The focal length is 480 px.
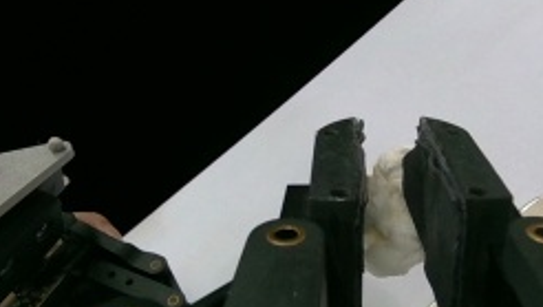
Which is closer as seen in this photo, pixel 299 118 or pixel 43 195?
pixel 43 195

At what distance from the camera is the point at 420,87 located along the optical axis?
394 millimetres

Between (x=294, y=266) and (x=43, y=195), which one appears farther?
(x=43, y=195)

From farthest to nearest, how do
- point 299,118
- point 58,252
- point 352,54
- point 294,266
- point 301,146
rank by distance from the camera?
point 352,54 > point 299,118 > point 301,146 > point 58,252 > point 294,266

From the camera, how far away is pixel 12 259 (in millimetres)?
202

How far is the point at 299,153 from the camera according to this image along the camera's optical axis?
437 mm

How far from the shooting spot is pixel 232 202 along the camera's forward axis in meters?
0.446

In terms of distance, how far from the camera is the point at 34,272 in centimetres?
22.4

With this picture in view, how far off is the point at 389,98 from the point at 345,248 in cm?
35.5

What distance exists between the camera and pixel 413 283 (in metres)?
0.261

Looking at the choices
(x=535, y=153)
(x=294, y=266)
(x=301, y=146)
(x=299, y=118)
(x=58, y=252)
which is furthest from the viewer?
(x=299, y=118)

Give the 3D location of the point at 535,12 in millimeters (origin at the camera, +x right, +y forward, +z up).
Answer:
(221, 368, 119)

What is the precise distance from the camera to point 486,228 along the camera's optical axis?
71 millimetres

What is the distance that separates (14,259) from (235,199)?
0.826ft

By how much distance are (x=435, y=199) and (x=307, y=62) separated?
1.166 m

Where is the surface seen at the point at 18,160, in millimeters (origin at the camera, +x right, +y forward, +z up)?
(-96, 203, -2)

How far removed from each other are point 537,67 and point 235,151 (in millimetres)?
309

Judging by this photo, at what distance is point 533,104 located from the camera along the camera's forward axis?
0.297m

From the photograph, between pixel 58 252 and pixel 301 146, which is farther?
pixel 301 146

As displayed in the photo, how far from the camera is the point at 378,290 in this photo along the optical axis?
0.898ft

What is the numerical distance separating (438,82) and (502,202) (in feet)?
1.106

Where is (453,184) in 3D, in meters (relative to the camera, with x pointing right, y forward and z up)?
(0.030, 0.077, -0.005)
